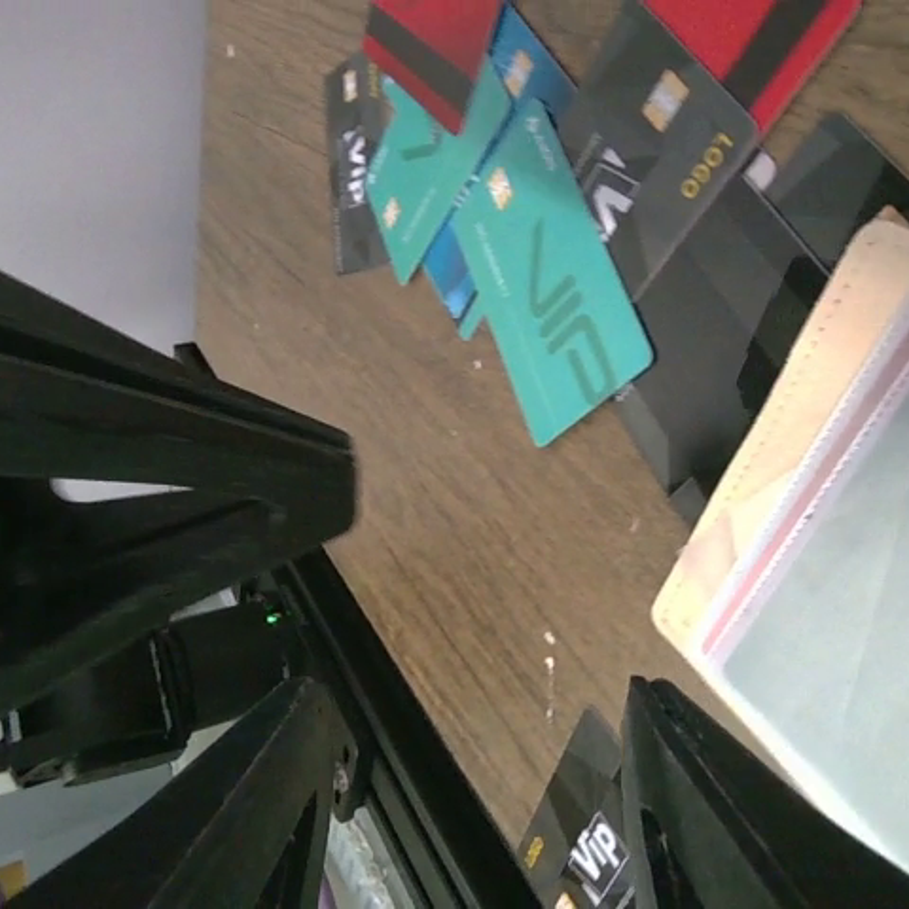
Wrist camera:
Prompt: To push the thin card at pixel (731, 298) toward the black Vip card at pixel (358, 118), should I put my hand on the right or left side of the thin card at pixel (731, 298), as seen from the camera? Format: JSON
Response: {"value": "right"}

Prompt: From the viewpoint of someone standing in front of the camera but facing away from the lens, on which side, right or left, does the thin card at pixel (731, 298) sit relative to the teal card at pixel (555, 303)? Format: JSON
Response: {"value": "right"}

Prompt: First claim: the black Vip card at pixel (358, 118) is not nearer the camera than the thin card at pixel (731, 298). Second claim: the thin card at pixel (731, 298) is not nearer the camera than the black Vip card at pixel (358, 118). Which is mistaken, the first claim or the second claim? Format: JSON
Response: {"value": "the second claim"}

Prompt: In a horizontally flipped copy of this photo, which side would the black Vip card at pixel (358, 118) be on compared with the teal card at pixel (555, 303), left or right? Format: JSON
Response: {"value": "right"}

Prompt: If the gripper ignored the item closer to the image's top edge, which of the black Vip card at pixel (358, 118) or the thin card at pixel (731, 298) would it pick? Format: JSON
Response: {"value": "the thin card"}

